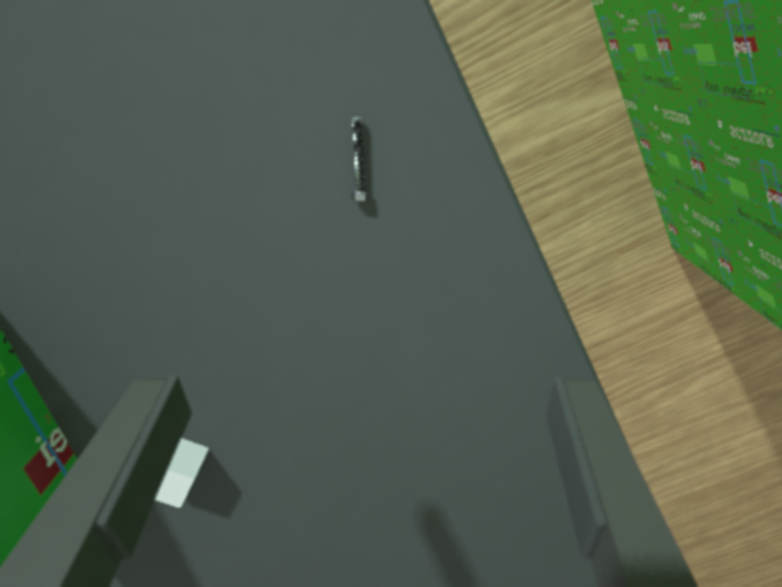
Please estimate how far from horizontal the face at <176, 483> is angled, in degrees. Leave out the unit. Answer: 1
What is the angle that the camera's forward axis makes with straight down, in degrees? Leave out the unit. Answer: 26
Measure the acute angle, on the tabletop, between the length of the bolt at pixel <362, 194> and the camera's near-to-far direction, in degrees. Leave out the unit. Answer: 3
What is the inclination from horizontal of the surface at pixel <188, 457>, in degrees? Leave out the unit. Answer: 90
